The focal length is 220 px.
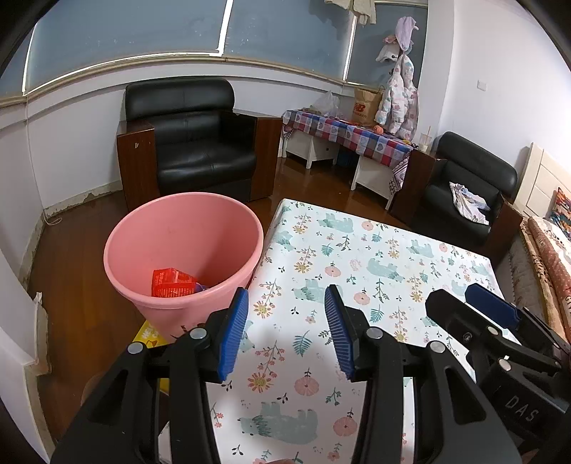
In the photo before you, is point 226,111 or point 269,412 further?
point 226,111

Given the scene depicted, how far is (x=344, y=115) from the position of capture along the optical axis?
1.96 meters

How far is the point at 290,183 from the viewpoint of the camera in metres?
1.72

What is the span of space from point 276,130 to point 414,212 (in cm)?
106.0

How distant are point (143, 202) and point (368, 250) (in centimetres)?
98.9

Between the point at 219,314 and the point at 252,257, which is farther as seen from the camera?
the point at 252,257

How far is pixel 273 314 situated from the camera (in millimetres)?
236

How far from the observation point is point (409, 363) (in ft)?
0.21

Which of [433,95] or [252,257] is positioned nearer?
[252,257]

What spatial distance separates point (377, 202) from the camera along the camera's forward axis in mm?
1683

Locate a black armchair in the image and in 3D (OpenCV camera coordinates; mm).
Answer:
(193, 143), at (-586, -564, 1194)

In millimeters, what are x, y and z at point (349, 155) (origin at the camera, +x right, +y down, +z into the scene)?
(655, -833, 2164)

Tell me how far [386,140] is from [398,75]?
27.60 inches

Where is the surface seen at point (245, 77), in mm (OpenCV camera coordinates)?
(-351, -1311, 1475)

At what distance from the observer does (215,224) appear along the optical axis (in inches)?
14.45

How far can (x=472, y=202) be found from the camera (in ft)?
3.55

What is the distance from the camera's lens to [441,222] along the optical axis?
3.836 feet

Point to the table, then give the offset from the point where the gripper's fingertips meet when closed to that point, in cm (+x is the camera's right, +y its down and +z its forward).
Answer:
(357,257), offset (11.1, 0.2, 20.7)

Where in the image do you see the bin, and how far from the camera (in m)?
(182, 250), 0.381 m

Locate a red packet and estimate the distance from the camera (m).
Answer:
(171,282), 0.330 m

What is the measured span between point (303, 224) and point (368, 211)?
130.1 centimetres
